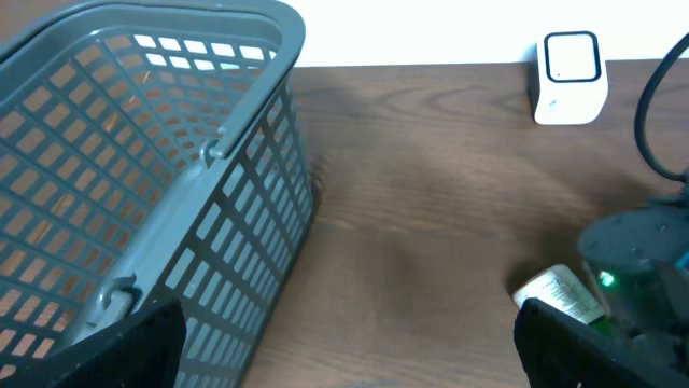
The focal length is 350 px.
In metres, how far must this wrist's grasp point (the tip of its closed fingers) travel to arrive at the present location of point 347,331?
0.35

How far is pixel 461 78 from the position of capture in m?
0.61

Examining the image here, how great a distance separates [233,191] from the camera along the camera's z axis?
0.852 feet

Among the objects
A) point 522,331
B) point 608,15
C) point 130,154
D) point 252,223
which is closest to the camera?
point 522,331

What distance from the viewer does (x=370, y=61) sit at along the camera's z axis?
2.183ft

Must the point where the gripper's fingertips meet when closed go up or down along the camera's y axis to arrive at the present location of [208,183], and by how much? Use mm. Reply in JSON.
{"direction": "up", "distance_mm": 40}

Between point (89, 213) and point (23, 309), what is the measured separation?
0.394 feet

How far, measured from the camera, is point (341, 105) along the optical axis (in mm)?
622

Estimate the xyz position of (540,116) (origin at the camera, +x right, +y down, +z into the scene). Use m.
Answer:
(0.292, -0.117, 0.525)

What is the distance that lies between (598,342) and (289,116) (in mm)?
290

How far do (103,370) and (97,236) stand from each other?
46.2 cm

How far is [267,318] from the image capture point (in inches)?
16.49

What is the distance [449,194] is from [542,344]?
0.42 m

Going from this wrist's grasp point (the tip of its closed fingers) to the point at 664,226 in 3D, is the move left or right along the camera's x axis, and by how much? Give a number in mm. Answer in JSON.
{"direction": "right", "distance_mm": 199}

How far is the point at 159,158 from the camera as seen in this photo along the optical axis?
0.51 metres

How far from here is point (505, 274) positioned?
0.42 m

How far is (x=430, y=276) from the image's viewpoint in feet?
1.43

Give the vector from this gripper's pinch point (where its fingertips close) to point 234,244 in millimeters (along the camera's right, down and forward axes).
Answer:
(-91, 7, 188)

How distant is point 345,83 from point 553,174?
0.38 m

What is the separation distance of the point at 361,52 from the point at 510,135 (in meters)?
0.31

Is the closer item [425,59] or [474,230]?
[474,230]

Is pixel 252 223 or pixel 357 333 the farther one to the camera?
pixel 357 333

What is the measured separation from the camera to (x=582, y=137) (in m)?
0.51

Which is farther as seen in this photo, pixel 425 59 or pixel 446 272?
pixel 425 59

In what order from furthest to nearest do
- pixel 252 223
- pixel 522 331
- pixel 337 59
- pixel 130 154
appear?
pixel 337 59 > pixel 130 154 > pixel 252 223 > pixel 522 331

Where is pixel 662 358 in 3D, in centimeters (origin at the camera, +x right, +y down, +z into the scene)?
(20.1, 10.4, 22.1)

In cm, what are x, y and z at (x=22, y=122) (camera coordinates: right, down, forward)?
(-32.0, -7.1, 34.0)
